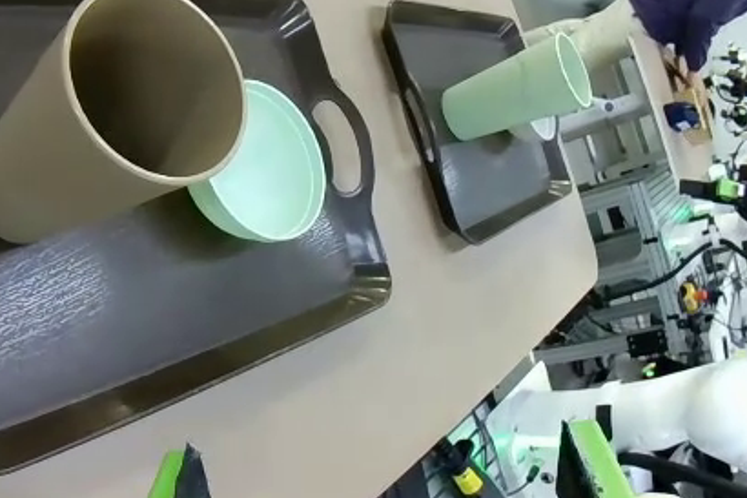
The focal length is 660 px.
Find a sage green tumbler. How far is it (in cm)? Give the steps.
Position in the image: (543, 83)
Edges: (500, 62), (529, 120)
Size in the image = sqrt((529 - 500)^2 + (120 - 62)^2) = 65 px
True size ≈ 7.3 cm
Depth = focal length * true size / size in the image = 660 * 7.3 / 65 = 74.1 cm
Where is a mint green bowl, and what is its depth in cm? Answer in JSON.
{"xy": [268, 196], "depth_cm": 44.5}
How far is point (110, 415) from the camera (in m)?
0.345
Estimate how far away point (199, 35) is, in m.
0.285
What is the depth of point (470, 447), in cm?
82.3
